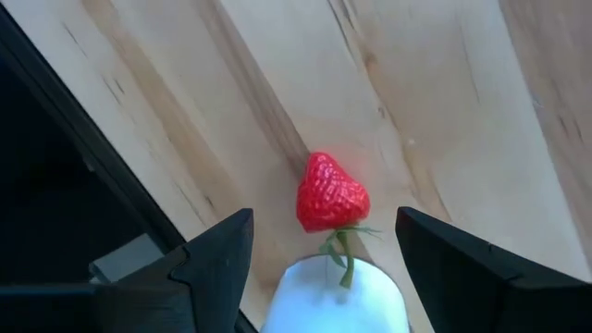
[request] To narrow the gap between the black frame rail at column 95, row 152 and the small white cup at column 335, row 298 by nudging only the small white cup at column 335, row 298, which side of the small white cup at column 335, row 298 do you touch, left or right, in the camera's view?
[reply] Right
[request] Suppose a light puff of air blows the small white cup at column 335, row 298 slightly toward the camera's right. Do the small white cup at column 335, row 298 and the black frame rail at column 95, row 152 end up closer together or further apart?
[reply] Further apart
